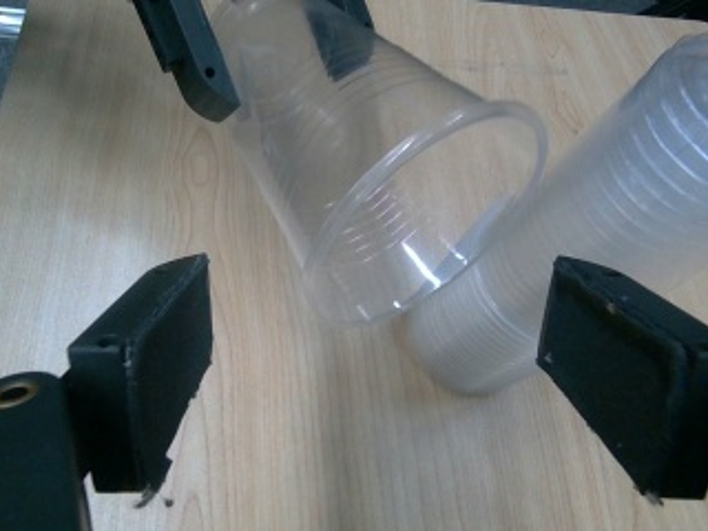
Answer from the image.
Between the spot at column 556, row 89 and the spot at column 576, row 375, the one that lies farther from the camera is the spot at column 556, row 89.
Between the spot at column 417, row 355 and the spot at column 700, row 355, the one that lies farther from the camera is the spot at column 417, row 355.
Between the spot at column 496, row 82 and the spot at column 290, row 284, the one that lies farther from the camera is the spot at column 496, row 82.
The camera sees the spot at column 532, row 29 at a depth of 41.6 centimetres.
